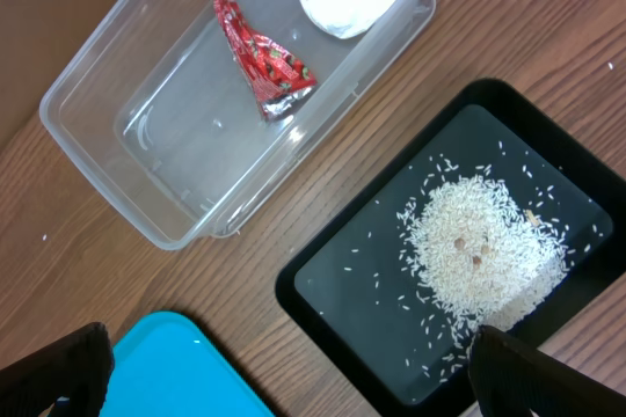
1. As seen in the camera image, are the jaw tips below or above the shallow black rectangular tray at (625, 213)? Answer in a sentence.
In the camera image, the jaw tips are below the shallow black rectangular tray at (625, 213).
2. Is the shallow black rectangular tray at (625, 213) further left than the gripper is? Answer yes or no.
no
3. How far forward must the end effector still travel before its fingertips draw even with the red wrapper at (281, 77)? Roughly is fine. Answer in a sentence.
In the gripper's forward direction, the gap from the tips to the red wrapper at (281, 77) measures 31 cm.
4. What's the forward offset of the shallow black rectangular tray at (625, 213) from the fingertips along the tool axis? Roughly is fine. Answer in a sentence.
Depth-wise, along the approach, the shallow black rectangular tray at (625, 213) lies in front of the fingers by 22 cm.
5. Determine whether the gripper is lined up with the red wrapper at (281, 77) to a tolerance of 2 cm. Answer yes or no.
no
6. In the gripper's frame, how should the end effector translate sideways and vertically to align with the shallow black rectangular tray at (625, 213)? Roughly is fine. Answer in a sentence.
In gripper coordinates, pointing the fingers straight at the shallow black rectangular tray at (625, 213) calls for a shift of 28 cm right and 7 cm down.
